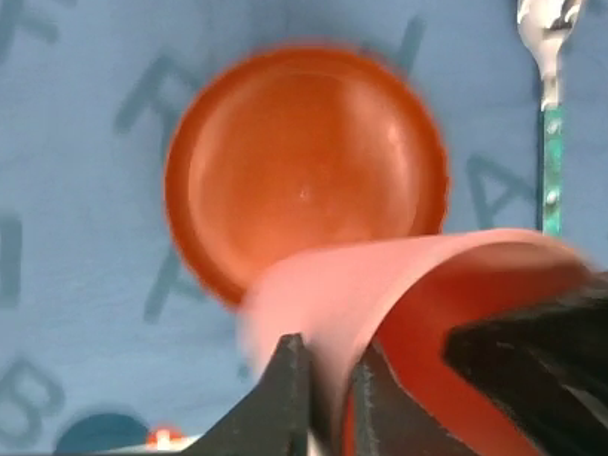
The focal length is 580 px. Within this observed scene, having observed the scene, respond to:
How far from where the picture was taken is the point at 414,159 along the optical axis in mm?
373

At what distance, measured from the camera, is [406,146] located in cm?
37.2

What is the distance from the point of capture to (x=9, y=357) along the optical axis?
373mm

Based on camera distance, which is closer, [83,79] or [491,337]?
[491,337]

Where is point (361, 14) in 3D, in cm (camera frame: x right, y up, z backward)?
(3.6, 13.1, -36.5)

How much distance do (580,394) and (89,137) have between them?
1.019 feet

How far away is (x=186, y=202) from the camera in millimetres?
361

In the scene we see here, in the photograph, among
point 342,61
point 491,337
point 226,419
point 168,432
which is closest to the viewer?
point 226,419

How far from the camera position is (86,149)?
0.36m

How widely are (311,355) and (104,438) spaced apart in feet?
1.00

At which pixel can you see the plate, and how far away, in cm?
(302, 168), 37.0 cm

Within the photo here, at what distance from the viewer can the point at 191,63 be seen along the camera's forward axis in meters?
0.36

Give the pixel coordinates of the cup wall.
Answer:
[339,287]

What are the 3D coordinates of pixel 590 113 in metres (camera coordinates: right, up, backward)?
(0.193, 0.077, -0.387)

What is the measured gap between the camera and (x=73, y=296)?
372 millimetres

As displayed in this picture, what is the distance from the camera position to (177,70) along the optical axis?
0.36 metres

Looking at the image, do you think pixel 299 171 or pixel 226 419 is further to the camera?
pixel 299 171

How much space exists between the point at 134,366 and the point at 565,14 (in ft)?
1.16

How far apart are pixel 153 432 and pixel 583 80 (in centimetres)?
37.2
